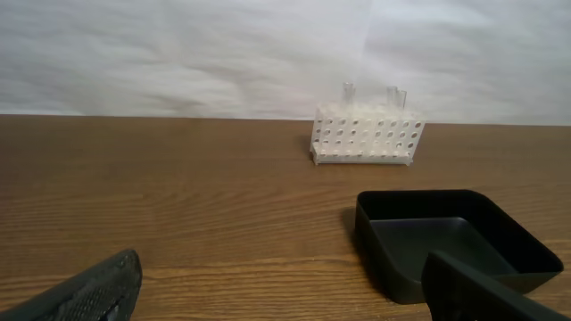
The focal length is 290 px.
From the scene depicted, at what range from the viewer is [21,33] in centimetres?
49.0

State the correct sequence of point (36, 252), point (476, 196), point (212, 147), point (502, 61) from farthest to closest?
point (502, 61) → point (212, 147) → point (476, 196) → point (36, 252)

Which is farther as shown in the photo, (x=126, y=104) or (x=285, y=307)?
(x=126, y=104)

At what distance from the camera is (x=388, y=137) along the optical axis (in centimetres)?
49.5

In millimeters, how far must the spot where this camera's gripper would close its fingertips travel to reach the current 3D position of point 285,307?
203

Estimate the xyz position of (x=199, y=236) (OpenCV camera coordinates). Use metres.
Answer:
(-0.094, 0.088, 0.339)

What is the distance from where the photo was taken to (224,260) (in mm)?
311

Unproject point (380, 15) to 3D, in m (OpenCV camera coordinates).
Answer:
(0.199, -0.287, 0.565)

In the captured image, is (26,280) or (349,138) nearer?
(26,280)

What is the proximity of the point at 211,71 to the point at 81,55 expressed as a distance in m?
0.230

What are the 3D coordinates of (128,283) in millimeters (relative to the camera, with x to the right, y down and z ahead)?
(-49, 39, 93)

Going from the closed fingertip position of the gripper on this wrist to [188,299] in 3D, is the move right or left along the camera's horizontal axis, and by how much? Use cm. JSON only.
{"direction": "left", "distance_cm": 8.5}

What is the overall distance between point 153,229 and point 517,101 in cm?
87.5

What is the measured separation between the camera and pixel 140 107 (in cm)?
58.7

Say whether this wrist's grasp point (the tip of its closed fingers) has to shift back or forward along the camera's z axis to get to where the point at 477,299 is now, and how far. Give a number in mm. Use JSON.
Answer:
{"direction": "back", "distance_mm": 29}

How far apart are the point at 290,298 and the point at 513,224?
286mm

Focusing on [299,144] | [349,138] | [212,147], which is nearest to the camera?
[349,138]

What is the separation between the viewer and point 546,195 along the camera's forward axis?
478 mm

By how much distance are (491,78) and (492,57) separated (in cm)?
5.1

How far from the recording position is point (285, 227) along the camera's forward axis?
363 mm

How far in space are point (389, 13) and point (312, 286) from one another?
1.742ft

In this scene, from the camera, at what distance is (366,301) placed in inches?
11.20

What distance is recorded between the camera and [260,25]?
540 millimetres

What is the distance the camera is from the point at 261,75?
58.9 cm

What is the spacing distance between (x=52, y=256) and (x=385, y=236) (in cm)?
37.4

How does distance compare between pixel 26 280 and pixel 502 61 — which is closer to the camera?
pixel 26 280

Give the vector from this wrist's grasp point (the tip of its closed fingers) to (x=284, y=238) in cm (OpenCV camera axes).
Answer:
(0.6, 5.7, 25.1)
